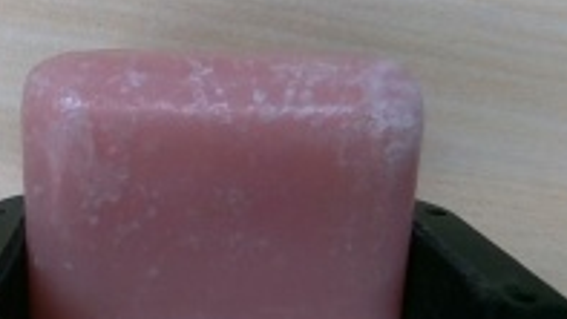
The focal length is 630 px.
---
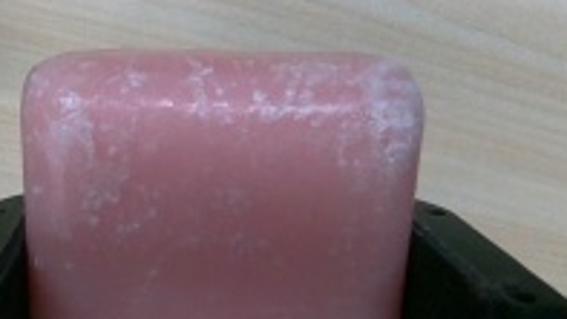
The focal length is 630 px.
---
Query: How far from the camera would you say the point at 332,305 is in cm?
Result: 7.6 centimeters
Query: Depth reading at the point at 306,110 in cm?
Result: 7.3 centimeters
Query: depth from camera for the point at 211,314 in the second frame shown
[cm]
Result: 7.4 centimeters
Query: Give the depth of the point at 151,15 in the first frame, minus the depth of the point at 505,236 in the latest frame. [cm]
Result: -6.3 centimeters
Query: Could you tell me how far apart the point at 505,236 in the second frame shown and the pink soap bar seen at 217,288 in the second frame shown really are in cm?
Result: 12.7 centimeters
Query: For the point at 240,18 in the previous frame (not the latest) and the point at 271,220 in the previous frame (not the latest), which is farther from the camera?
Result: The point at 240,18 in the previous frame (not the latest)
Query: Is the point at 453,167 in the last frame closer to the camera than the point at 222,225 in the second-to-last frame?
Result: Nope
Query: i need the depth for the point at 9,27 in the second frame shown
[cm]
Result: 16.1 centimeters
